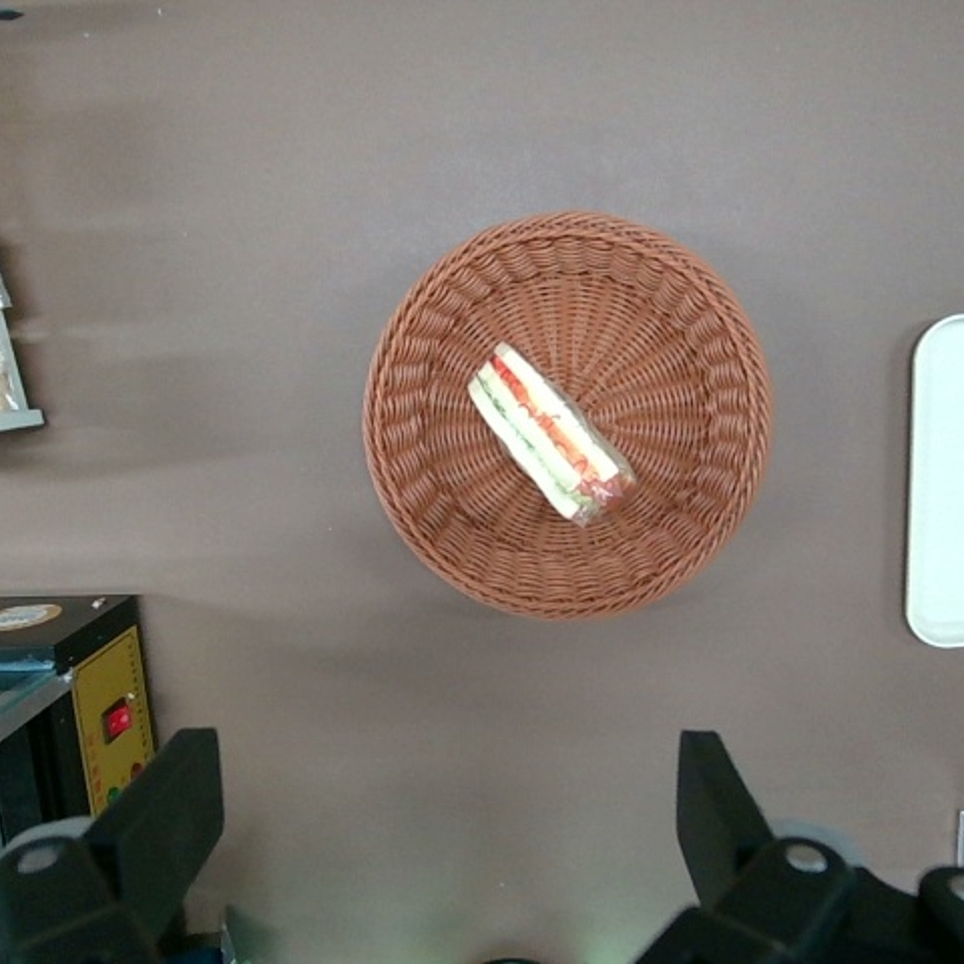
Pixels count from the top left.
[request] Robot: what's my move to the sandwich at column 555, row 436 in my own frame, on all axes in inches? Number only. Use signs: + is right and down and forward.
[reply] [+1.7, -1.2, +14.4]
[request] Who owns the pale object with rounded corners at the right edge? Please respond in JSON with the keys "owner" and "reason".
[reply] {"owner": null, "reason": "The owner cannot be determined from the photo."}
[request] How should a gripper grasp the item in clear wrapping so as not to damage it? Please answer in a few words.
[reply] Gently, with light pressure.
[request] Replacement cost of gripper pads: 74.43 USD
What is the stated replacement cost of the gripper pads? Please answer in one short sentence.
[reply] The stated replacement cost of the gripper pads is 74.43 USD.
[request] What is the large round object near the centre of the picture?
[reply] It is a brown woven wicker basket.
